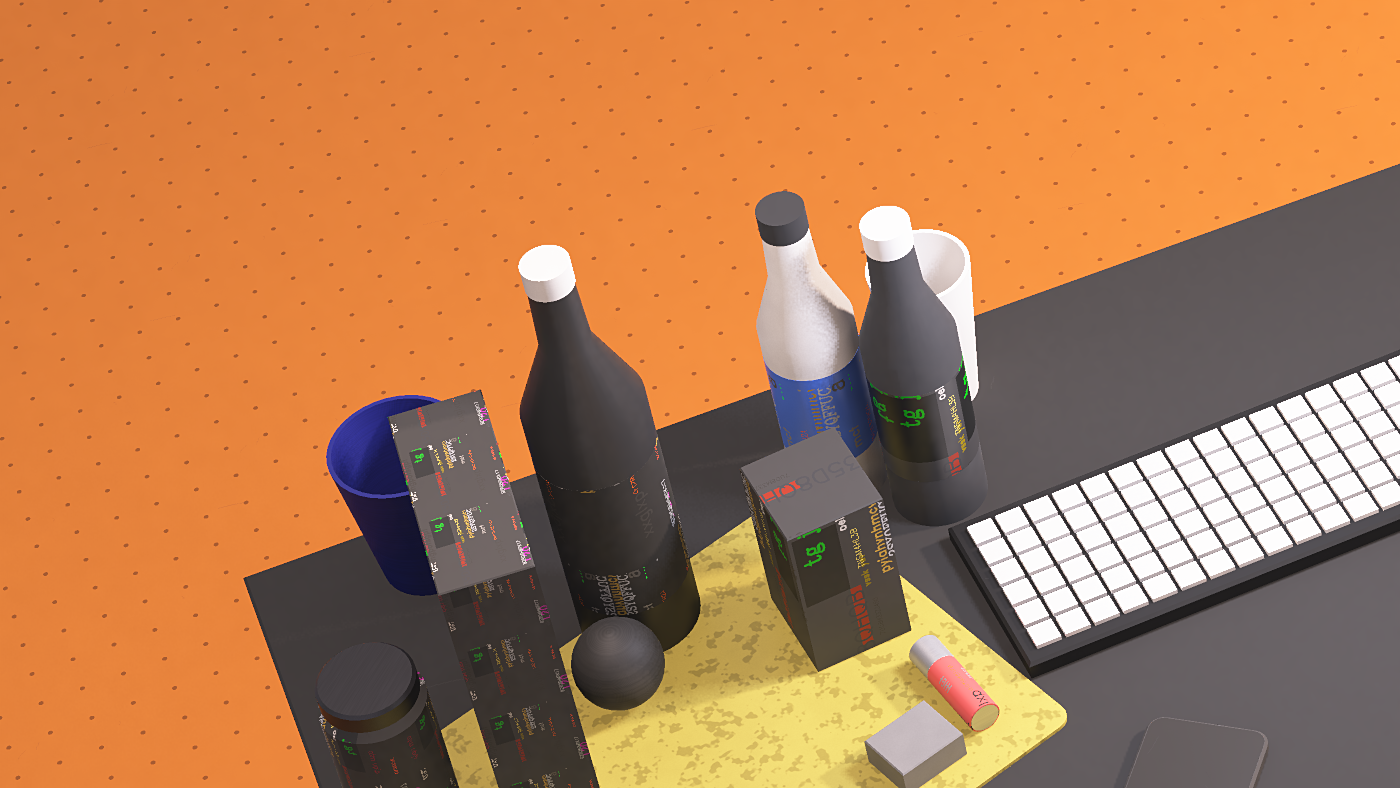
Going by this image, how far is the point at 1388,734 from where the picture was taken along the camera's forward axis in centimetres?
296.7

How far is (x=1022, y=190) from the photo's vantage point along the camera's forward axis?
13.944 feet

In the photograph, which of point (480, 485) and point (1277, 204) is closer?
point (480, 485)

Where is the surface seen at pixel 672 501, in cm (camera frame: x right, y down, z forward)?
(-1.7, 6.5, 306.4)

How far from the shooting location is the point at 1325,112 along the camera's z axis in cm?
425.2

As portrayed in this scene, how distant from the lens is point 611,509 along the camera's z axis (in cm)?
301.9

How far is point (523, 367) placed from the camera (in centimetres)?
420.6

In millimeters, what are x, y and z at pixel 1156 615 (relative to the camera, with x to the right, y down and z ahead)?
(273, 133, 3048)

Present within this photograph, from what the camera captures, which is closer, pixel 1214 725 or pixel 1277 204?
pixel 1214 725

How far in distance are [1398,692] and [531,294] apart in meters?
0.56

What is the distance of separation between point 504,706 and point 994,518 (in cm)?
35.6

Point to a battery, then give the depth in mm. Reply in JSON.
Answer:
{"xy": [954, 683], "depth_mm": 3023}

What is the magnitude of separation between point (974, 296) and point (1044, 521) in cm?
107.1

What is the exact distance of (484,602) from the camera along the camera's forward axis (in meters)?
2.89

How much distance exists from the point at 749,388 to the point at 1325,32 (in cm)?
60.4

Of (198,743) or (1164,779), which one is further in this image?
(198,743)

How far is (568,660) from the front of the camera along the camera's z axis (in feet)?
10.24

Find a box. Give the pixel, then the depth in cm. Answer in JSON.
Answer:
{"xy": [491, 595], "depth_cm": 289.1}

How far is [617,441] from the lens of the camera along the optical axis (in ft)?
9.80
